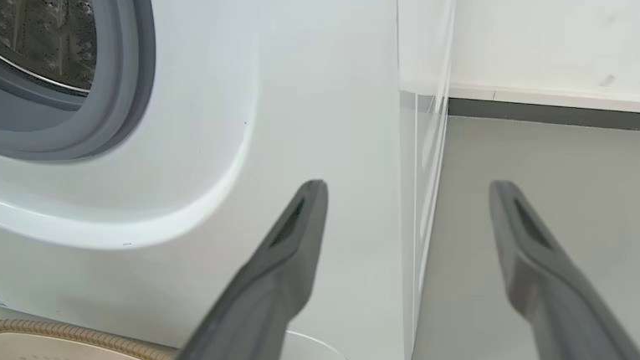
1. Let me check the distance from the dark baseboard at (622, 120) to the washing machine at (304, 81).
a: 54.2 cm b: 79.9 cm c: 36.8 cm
b: 79.9 cm
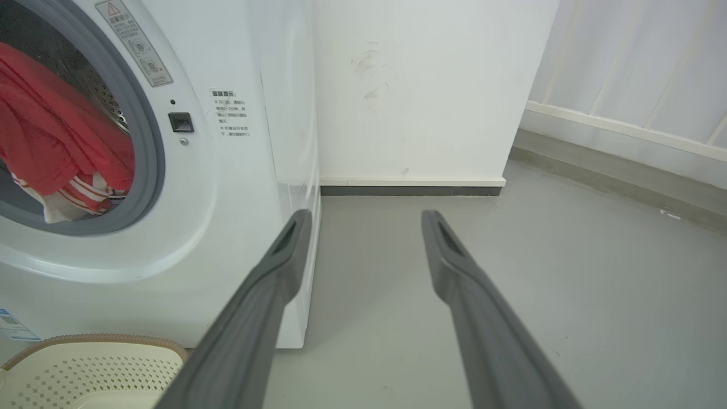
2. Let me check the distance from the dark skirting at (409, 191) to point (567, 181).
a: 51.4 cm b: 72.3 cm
b: 72.3 cm
